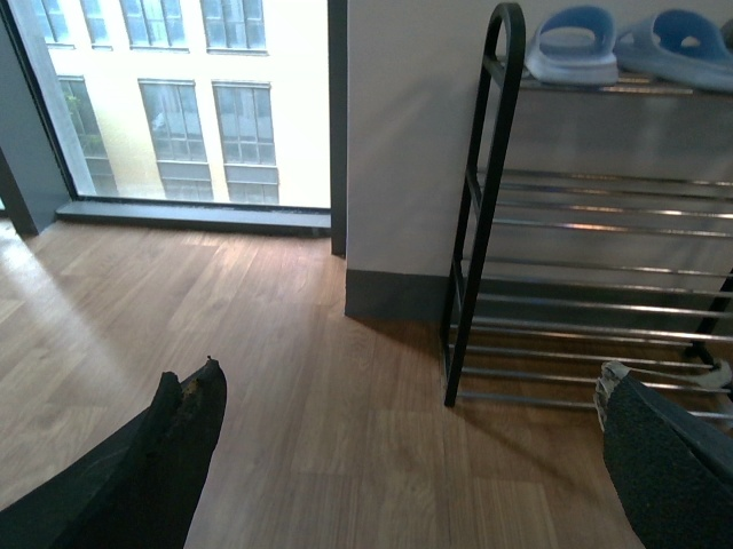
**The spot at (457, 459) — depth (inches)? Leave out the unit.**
25.9

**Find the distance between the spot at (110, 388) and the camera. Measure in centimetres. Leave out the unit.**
76.2

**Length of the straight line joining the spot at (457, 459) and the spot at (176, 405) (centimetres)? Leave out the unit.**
64.5

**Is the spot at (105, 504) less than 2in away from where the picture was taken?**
no

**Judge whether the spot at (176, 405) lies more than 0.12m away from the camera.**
no

